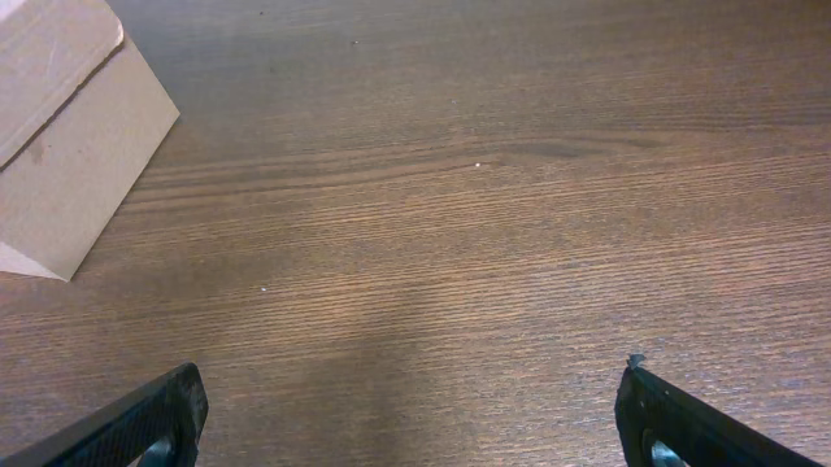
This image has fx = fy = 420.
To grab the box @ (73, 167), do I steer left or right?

Left.

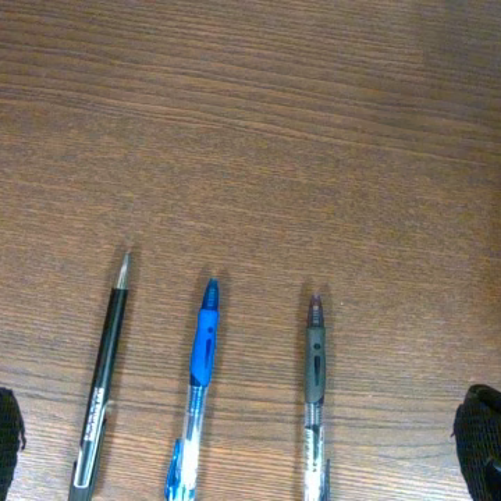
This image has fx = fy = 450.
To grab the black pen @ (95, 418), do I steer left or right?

Left.

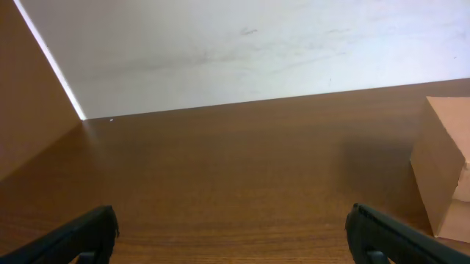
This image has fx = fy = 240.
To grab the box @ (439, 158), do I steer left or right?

Right.

